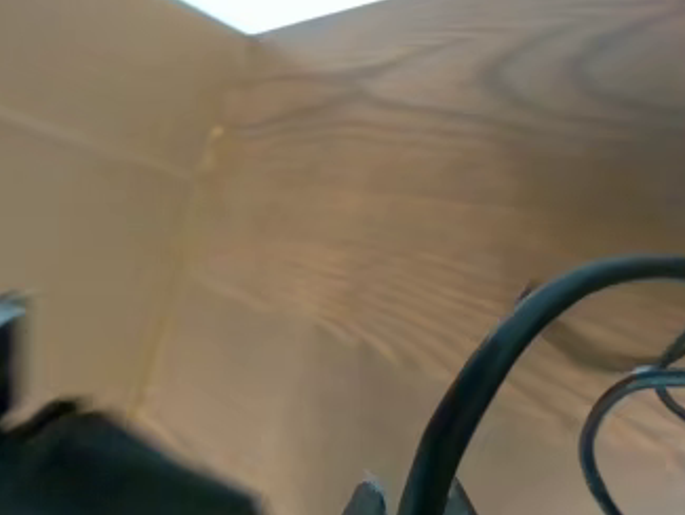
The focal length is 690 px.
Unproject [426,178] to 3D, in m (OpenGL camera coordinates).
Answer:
(0.074, 0.068, -0.596)

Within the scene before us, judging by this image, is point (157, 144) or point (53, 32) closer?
point (53, 32)

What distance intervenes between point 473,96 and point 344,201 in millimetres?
175

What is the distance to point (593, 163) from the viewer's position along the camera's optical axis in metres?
0.459

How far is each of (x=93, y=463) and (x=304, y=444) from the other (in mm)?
409

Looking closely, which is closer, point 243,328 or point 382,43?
point 382,43

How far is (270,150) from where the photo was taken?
0.846 m

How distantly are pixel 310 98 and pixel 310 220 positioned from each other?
160mm

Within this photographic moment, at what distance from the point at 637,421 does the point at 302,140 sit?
51.3 cm

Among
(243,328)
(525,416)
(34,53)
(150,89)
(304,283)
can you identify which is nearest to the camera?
(525,416)

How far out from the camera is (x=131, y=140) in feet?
3.032

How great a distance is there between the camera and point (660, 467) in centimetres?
36.7

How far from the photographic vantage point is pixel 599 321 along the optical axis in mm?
423

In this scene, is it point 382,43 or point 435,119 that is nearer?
point 435,119

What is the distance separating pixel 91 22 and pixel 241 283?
375 millimetres

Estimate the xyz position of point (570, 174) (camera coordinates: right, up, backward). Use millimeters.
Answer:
(160, 59, -474)

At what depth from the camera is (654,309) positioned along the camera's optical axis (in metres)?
0.396

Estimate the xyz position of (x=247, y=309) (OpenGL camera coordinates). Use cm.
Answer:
(-10.7, -6.0, -79.4)

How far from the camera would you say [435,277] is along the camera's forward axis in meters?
0.556

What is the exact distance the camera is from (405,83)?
659 mm

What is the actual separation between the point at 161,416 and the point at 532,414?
595 millimetres

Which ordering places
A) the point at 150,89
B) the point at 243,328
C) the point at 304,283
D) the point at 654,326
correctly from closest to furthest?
the point at 654,326, the point at 304,283, the point at 243,328, the point at 150,89

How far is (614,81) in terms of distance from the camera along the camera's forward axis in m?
0.464
